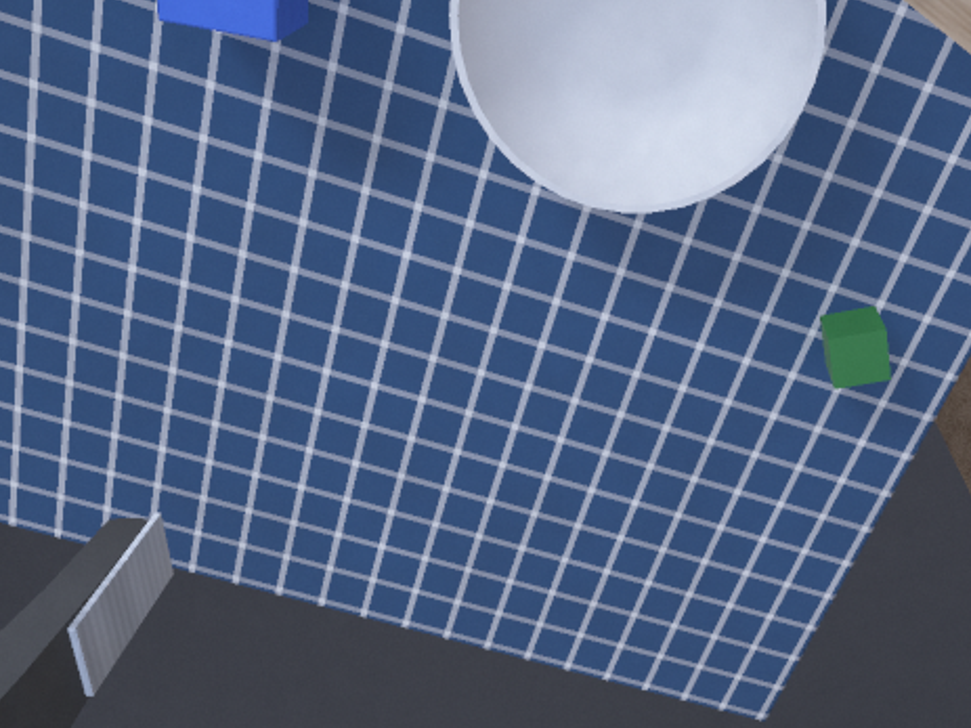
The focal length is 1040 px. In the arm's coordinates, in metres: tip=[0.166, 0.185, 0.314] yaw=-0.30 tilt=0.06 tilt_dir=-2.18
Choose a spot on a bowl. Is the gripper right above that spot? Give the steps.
Bowl: pixel (638, 49)
Where the gripper would land: (631, 37)
Error right in the picture ≈ 0.003 m
Error up in the picture ≈ -0.004 m
Picture right, in the arm's axes = (cos(yaw), sin(yaw)) = (cos(-0.30), sin(-0.30)) = (0.955, -0.296)
Picture up, in the arm's axes = (-sin(yaw), cos(yaw)) = (0.296, 0.955)
Move = error right * picture right + error up * picture up = 0.003 * (0.955, -0.296) + (-0.004) * (0.296, 0.955) = (0.002, -0.005) m
Goal = tip + move = (0.166, 0.185) + (0.002, -0.005) = (0.168, 0.180) m
Distance to move = sqrt(0.002^2 + (-0.005)^2) = 0.005 m
Lined up (within 0.02 m)? 0.005 < 0.02, so yes
